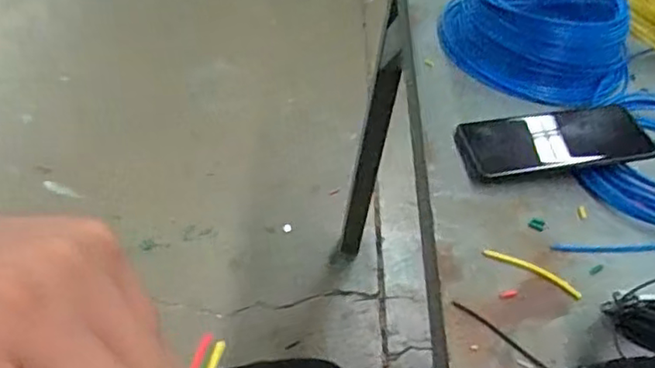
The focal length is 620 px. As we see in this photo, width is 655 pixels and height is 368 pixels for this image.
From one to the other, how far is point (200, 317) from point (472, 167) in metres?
0.719

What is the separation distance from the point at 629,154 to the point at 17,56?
139.1 cm

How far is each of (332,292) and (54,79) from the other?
828 mm

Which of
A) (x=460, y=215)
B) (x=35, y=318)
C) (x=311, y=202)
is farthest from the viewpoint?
(x=311, y=202)

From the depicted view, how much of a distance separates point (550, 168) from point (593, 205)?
0.048 meters

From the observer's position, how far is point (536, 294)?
0.463 meters

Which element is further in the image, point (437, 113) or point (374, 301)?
point (374, 301)

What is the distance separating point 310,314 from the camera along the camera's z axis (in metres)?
1.149

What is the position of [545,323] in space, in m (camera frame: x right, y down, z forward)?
(0.156, 0.100, 0.445)

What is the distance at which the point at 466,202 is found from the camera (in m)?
0.523

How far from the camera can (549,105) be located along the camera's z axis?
631 millimetres

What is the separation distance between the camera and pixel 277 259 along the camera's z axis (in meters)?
1.227

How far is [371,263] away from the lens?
124.7cm

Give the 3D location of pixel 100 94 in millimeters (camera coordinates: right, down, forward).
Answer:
(-545, -214, 1485)

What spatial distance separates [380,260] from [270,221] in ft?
0.778

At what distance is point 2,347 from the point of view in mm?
156

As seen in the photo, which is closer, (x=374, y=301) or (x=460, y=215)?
(x=460, y=215)

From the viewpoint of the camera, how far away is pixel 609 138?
56.6cm

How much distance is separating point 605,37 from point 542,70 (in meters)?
0.072

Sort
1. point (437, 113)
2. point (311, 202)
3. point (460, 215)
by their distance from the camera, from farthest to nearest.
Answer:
point (311, 202)
point (437, 113)
point (460, 215)

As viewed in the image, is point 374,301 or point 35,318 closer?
point 35,318

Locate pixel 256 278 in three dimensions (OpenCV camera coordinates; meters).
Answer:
(-0.137, 0.181, 1.190)

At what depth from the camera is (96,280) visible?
0.190 meters
